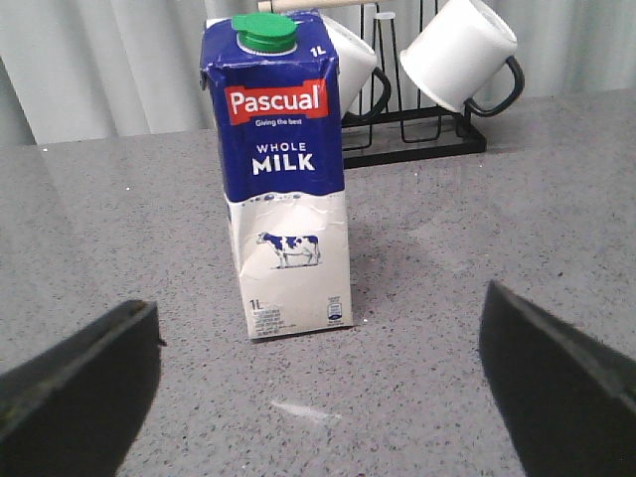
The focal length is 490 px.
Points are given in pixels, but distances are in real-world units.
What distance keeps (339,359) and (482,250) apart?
0.543 feet

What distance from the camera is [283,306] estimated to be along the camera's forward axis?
0.328 m

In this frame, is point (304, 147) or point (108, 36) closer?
point (304, 147)

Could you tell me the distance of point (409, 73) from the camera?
1.685 feet

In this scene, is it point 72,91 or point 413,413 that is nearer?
point 413,413

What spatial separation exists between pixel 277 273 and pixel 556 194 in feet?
1.025

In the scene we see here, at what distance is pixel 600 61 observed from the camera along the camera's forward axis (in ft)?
2.240

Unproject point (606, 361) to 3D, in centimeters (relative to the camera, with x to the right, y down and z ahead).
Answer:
(4.4, 2.2, 7.5)

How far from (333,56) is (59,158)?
1.760ft

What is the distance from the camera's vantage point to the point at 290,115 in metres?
0.265

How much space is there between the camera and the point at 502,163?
54.4 cm

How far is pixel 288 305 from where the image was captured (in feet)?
1.075

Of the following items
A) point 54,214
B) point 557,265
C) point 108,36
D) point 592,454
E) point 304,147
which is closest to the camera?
point 592,454

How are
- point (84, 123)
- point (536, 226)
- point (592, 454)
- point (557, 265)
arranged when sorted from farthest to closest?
point (84, 123) → point (536, 226) → point (557, 265) → point (592, 454)

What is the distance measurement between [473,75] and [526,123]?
174mm

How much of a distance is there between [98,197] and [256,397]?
0.355 metres

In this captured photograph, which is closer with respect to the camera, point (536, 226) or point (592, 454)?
point (592, 454)

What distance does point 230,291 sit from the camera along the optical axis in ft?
1.301

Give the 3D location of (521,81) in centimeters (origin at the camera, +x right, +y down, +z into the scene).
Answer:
(20.4, -13.8, 49.7)

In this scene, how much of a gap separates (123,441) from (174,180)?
0.507m

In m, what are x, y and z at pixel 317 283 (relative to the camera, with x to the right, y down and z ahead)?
(-0.001, 0.043, 0.321)

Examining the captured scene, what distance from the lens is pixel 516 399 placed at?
10.1cm

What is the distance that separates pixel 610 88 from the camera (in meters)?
0.705
